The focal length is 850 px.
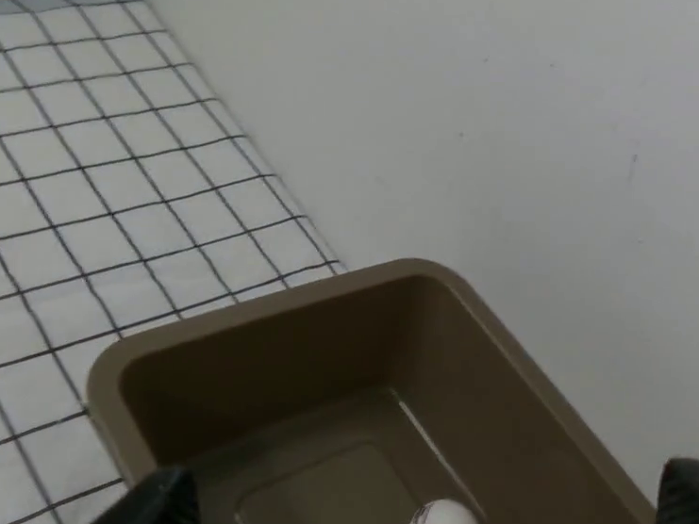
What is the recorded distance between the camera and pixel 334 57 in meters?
0.579

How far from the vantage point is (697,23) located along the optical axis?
35.2 centimetres

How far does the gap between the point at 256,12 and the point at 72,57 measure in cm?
17.5

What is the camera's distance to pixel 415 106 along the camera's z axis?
1.707ft

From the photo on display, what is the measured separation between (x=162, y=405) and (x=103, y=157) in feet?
0.868

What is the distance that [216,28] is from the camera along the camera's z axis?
2.316ft

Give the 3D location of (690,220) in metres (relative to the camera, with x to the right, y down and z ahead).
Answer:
(0.154, -0.019, 0.380)

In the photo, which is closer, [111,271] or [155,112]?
[111,271]

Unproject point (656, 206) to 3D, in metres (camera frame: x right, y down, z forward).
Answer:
(0.143, -0.026, 0.394)

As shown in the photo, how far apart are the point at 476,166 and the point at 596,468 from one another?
0.595ft

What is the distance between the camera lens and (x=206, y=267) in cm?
60.3

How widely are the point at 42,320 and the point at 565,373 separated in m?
0.318

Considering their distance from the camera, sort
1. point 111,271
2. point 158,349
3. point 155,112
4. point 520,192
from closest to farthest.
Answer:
point 158,349, point 520,192, point 111,271, point 155,112

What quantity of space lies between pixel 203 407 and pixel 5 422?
0.112 metres

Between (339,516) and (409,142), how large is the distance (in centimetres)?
23.1

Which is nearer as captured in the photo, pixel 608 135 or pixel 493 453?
pixel 608 135

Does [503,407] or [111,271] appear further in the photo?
[111,271]

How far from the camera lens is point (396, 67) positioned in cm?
52.6

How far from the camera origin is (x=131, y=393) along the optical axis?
0.430 meters

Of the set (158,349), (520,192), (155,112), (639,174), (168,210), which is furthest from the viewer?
(155,112)

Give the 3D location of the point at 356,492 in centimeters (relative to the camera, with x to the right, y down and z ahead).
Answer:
(0.4, 13.7, 50.3)

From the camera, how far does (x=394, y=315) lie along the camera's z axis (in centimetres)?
52.2

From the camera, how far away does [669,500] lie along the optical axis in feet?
0.359
